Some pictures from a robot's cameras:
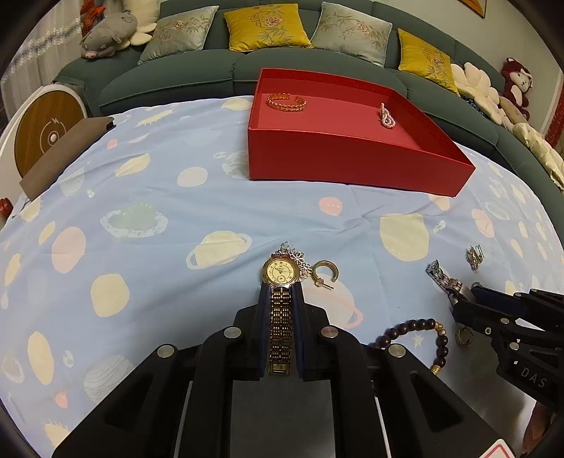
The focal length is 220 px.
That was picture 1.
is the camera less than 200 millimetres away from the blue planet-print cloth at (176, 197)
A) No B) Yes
B)
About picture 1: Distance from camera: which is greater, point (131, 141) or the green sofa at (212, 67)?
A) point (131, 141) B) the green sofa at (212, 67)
B)
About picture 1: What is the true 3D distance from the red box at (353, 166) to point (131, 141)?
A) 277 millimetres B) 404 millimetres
A)
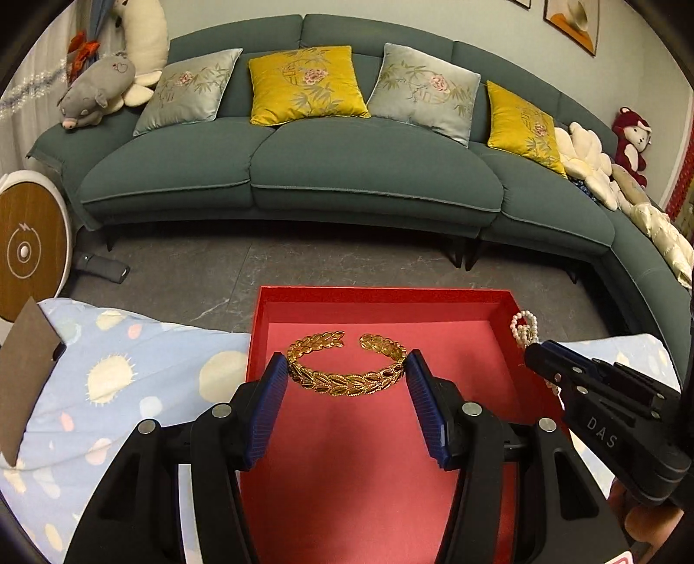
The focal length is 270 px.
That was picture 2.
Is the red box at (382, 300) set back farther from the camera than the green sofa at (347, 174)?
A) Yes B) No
B)
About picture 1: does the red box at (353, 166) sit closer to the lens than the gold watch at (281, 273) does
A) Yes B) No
B)
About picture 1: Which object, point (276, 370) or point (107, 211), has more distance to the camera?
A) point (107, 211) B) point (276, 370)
A)
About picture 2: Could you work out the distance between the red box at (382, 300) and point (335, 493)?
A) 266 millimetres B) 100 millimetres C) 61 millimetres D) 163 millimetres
D)
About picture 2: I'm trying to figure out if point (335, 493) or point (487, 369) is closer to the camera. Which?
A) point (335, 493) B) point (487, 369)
A)
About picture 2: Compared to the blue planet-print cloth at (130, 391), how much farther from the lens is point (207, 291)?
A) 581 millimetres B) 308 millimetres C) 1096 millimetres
A)
